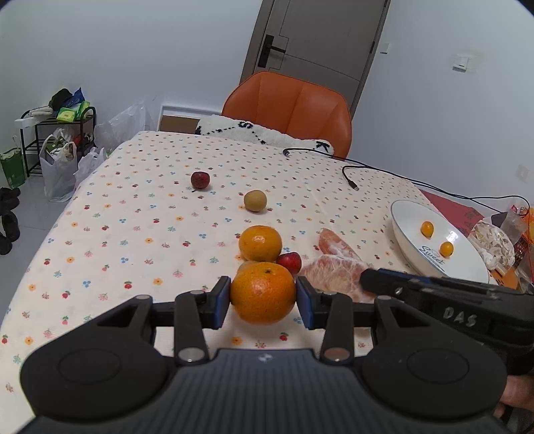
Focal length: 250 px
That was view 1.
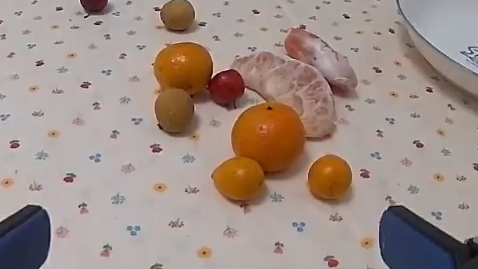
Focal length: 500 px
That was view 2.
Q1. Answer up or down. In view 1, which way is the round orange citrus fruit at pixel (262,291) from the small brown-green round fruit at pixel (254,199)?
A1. down

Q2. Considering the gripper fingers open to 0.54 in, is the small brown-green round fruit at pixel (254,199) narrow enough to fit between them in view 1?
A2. No.

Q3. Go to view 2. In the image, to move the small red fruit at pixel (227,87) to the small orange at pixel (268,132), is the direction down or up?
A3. down

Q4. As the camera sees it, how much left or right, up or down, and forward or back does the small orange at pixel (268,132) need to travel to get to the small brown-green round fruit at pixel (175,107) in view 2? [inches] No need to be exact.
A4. left by 2 / up by 0 / forward by 1

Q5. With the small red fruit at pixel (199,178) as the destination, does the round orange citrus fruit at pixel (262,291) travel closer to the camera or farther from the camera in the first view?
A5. farther

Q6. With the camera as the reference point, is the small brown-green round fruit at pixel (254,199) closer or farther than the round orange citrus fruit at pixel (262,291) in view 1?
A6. farther

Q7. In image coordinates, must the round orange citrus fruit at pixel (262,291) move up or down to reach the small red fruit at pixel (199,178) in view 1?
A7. up

